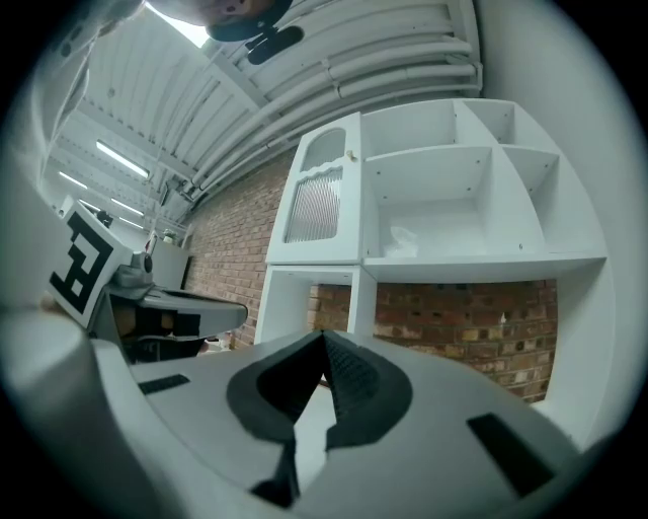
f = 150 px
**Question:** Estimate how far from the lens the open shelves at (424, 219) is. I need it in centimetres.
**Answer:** The distance from the camera to the open shelves at (424, 219) is 47.8 centimetres.

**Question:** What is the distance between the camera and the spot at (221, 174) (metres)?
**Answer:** In this image, the depth of the spot at (221, 174) is roughly 1.624 metres.

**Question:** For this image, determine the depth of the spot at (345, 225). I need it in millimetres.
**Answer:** The spot at (345, 225) sits 343 millimetres from the camera.

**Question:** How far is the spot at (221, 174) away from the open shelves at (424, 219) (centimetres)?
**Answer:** Straight-line distance, the spot at (221, 174) to the open shelves at (424, 219): 224.2 centimetres.

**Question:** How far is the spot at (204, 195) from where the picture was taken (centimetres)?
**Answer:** The distance from the camera to the spot at (204, 195) is 238.5 centimetres.

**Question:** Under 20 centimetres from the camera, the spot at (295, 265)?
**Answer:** No.

